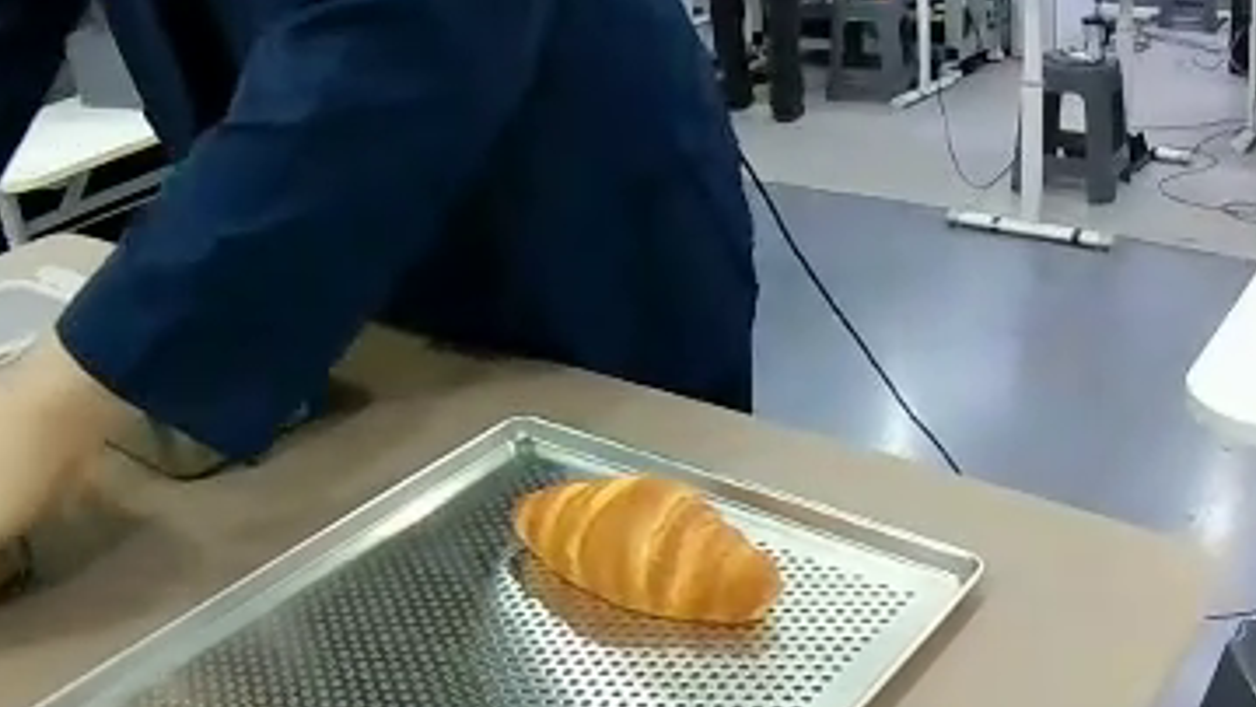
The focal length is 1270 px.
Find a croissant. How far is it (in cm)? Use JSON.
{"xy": [634, 540], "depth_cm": 57.1}
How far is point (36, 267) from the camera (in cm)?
115.7
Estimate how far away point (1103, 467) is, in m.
2.306
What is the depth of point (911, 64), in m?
4.768
